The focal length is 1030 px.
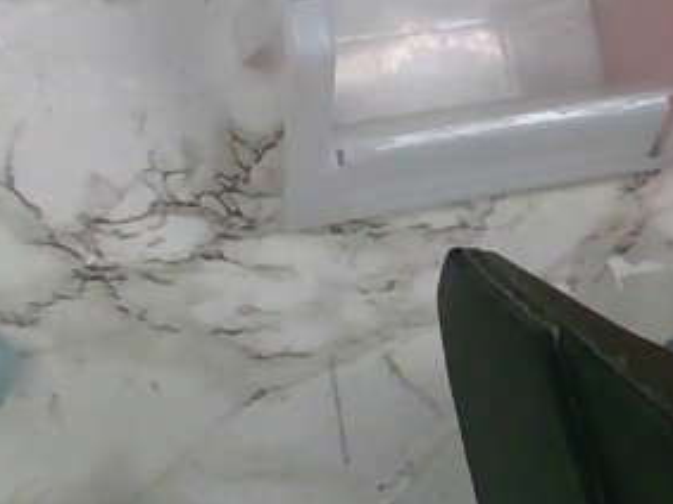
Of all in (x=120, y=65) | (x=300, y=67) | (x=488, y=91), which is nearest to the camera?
(x=300, y=67)

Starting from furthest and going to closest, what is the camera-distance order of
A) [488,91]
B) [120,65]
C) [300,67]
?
[488,91]
[120,65]
[300,67]

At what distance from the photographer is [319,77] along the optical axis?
0.228 meters

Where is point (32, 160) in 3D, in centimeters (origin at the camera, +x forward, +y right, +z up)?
(28.8, -8.8, 2.6)

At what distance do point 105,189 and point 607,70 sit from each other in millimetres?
154

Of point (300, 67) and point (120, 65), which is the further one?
point (120, 65)

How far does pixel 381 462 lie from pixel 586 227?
94 millimetres

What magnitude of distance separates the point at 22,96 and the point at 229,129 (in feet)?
0.200

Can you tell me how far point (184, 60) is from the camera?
0.296 meters

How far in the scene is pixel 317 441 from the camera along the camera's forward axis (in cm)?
31.2

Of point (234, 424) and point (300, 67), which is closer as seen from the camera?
point (300, 67)

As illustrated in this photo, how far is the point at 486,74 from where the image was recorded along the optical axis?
0.313 m

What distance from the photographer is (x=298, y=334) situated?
1.012 feet

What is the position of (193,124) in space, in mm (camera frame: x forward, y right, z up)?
(298, -42, 37)

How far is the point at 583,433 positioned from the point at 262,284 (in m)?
0.205

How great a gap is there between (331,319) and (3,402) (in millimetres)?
97

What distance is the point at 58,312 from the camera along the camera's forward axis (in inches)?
11.52

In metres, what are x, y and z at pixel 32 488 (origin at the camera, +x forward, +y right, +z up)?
(0.294, -0.088, -0.068)

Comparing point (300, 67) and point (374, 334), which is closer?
point (300, 67)

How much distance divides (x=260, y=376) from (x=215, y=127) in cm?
7.4

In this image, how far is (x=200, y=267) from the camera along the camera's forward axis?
301mm

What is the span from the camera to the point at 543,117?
10.87 inches

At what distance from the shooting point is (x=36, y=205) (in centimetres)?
28.9
